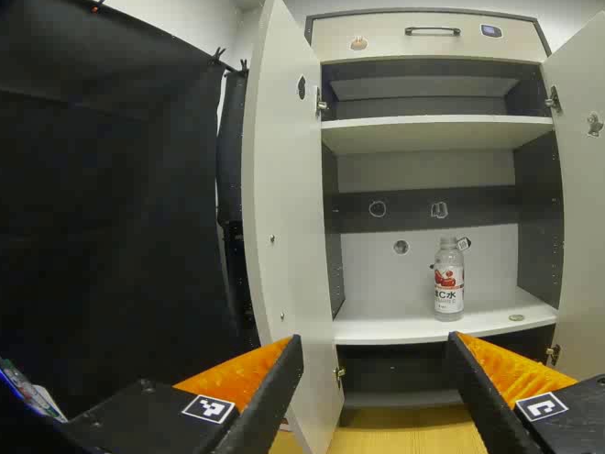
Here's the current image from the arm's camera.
depth separation point (416, 369) to point (236, 245) (cm): 56.1
distance from camera to point (585, 175) (cm): 29.4
foreground pick, point (393, 27) vs point (229, 71): point (393, 27)
